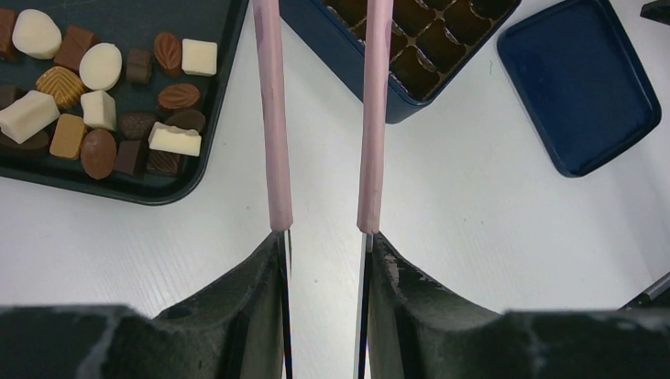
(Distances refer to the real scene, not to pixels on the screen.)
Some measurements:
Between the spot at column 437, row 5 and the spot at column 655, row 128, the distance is 34.8 cm.
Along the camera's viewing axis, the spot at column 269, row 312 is 8.9 cm out.
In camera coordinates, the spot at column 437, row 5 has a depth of 37.0 cm.
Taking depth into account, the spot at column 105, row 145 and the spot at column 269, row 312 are 26.1 cm apart.
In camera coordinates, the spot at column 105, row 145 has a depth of 29.0 cm.
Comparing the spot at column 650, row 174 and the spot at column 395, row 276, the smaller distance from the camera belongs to the spot at column 395, row 276.
